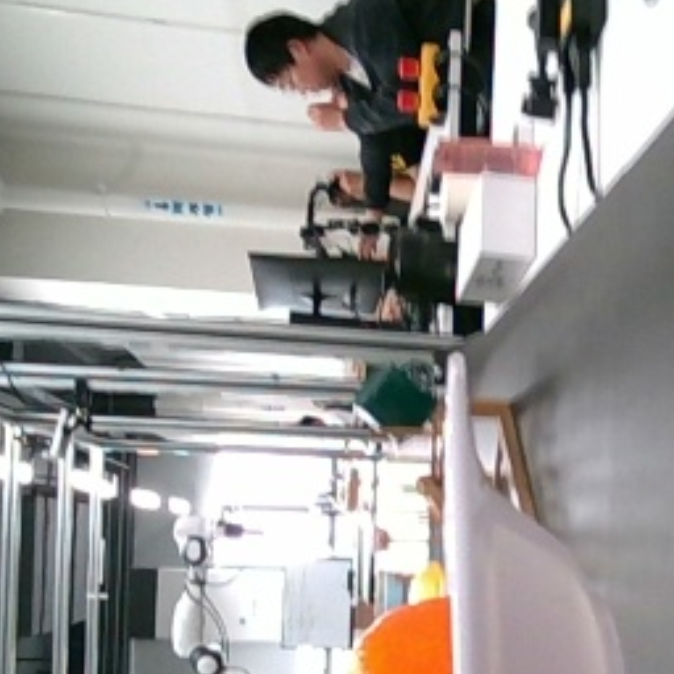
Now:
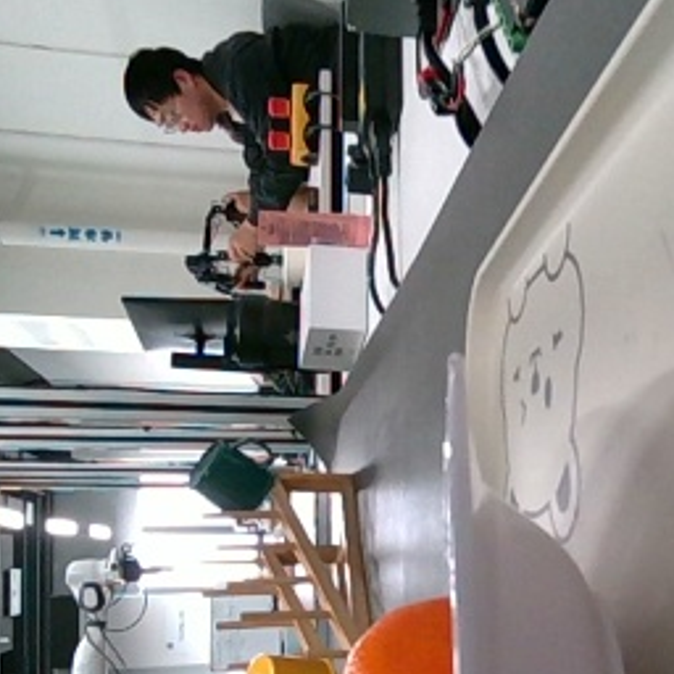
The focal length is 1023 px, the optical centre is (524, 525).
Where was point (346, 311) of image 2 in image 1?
[514, 238]
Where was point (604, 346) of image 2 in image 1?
out of view
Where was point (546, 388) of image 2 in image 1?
out of view
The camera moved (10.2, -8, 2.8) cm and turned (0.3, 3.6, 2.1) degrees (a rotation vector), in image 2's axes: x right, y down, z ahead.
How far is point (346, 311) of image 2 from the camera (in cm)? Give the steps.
Same point in image 1: (514, 238)
Lens distortion: small
Corrected for the turn = (514, 238) rotated by (-0.3, -3.6, -2.1) degrees = (439, 245)
Parallax in x = 439 − 346 = 93 px
Pixels from centre = 439 − 524 = -85 px
Depth = (focal length × move right − pixels from centre × move ahead) ÷ parallax = (1023 × 10.2 − (-85) × 2.8) ÷ 93 = (10434.6 − (-238)) ÷ 93 = 10672.6 ÷ 93 = 114.8 cm
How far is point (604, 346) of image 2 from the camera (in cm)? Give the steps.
Same point in image 1: out of view, so can't triangulate
Depth ≈ 28.8 cm
